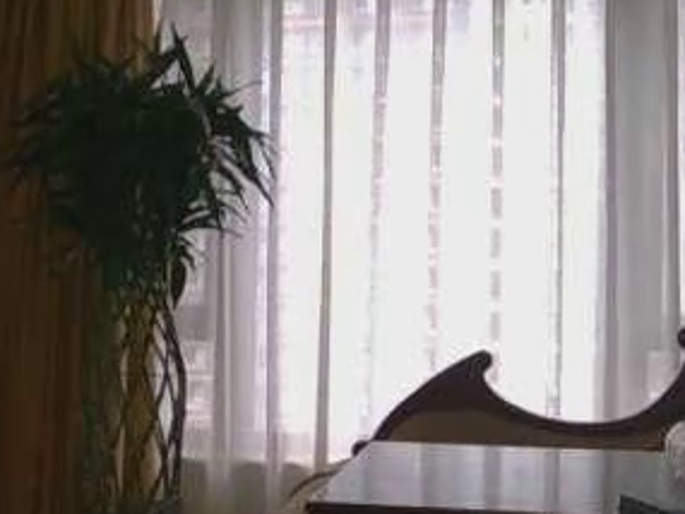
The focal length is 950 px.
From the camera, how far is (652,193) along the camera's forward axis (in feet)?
10.007

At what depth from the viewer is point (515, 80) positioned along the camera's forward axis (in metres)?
3.133

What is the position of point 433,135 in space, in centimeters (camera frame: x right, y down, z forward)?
(30.4, -40.3, 315.9)

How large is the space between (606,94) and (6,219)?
203.2 cm

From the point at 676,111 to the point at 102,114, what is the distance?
1.801 m

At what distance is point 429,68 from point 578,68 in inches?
19.12

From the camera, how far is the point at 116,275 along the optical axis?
2513 millimetres

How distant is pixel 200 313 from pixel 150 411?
584 millimetres

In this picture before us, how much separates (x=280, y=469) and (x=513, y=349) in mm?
881

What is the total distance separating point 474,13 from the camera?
10.378 ft

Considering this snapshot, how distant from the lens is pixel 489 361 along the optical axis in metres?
2.519

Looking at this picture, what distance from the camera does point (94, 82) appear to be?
8.054 ft

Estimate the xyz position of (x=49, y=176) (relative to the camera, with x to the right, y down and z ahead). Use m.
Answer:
(-0.782, -0.215, 2.551)

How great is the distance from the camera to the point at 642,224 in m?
3.049

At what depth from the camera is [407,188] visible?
10.380 feet

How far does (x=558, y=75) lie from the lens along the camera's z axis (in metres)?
3.099

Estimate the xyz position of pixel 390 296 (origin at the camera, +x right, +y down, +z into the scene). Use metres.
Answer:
(0.161, 0.131, 3.152)

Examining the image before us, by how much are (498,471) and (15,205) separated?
2.472 m
